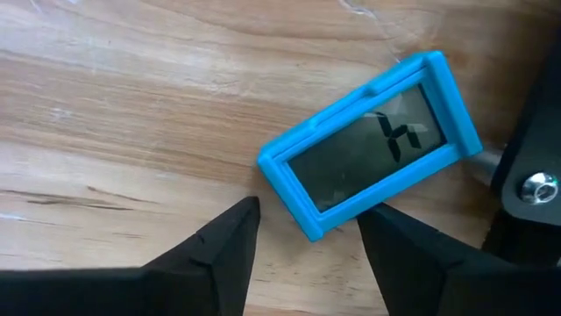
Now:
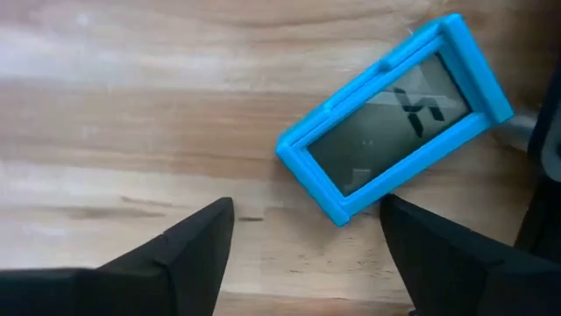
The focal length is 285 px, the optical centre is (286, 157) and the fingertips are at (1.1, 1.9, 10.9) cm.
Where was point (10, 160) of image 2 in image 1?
out of view
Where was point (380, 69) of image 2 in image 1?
[366, 93]
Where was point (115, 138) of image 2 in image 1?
[90, 125]
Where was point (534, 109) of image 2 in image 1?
[500, 147]
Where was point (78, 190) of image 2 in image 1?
[40, 174]
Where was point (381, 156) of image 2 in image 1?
[359, 176]
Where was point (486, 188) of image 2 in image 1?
[449, 217]
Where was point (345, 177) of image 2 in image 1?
[323, 194]
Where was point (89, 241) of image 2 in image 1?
[45, 230]
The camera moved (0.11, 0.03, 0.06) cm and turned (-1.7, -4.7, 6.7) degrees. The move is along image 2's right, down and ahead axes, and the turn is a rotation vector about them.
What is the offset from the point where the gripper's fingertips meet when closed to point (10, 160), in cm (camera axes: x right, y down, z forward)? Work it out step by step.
Same point in image 1: out of view, so can't triangulate
Depth ≈ 10.5 cm
Right of the camera = (x - centre x) · depth / focal length = (10 - 286) · 10.5 / 285 = -10.2 cm
Down from the camera = (y - centre y) · depth / focal length = (160 - 157) · 10.5 / 285 = 0.1 cm
Offset = (right, down, depth) - fingertips = (-10.2, 0.1, 10.5) - (1.1, 1.9, 10.9) = (-11.3, -1.8, -0.4) cm
If I closed now, would that point be between the fingertips? no
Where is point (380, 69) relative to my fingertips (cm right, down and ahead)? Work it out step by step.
Same point in image 1: (366, 93)
Lens distortion: small
With the camera's turn undone = (366, 93) rotated by (1.7, 4.7, -6.7) degrees = (384, 72)
Parallax in x = 384 - 380 = 4 px, too small to triangulate
Depth ≈ 8.3 cm
Right of the camera = (x - centre x) · depth / focal length = (380 - 286) · 8.3 / 285 = 2.7 cm
Down from the camera = (y - centre y) · depth / focal length = (69 - 157) · 8.3 / 285 = -2.6 cm
Offset = (right, down, depth) - fingertips = (2.7, -2.6, 8.3) - (1.1, 1.9, 10.9) = (1.6, -4.5, -2.6) cm
If I closed now, would that point be between the fingertips? no
